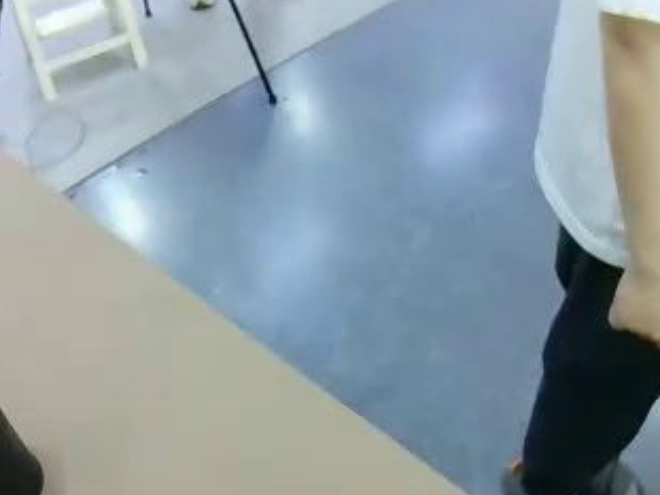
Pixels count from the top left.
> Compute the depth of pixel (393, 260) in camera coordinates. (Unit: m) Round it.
About 2.1 m.
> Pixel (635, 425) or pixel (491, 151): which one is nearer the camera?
That's pixel (635, 425).
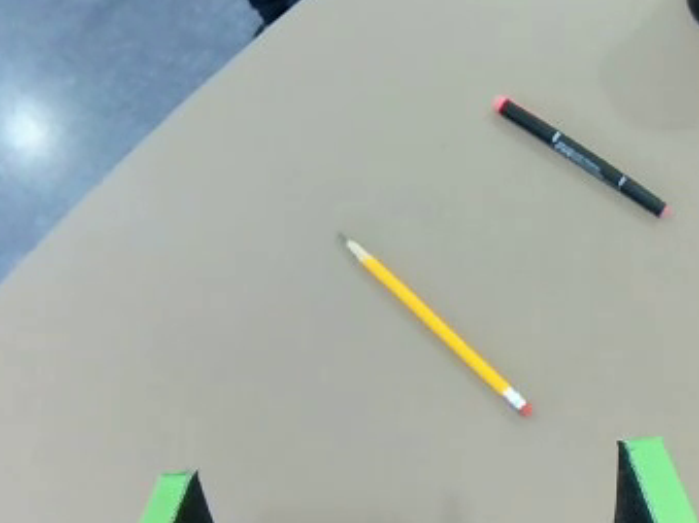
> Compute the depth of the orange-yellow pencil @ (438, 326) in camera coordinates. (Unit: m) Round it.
About 0.4 m.
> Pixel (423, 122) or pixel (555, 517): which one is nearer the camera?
That's pixel (555, 517).
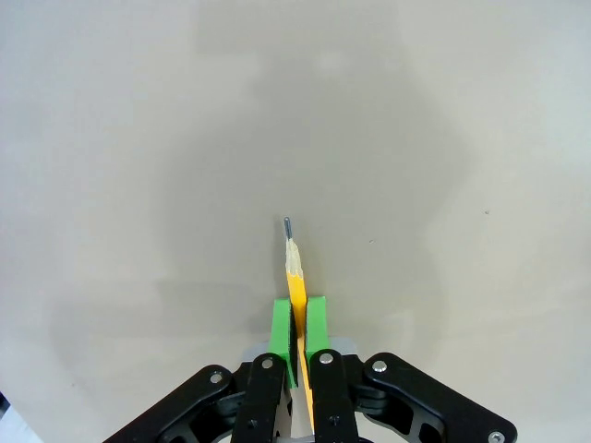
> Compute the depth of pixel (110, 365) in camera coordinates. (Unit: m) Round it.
About 0.2 m.
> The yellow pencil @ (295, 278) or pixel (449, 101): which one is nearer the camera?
That's pixel (449, 101).
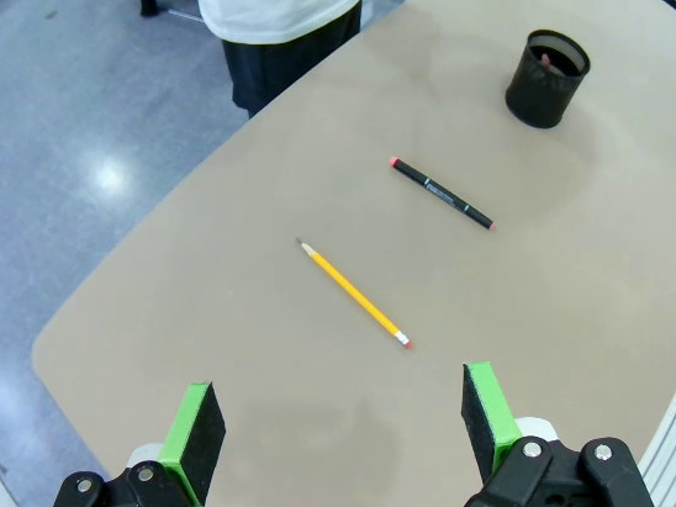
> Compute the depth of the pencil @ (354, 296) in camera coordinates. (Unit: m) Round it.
About 0.4 m.
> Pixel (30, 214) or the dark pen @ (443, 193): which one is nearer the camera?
That's the dark pen @ (443, 193).
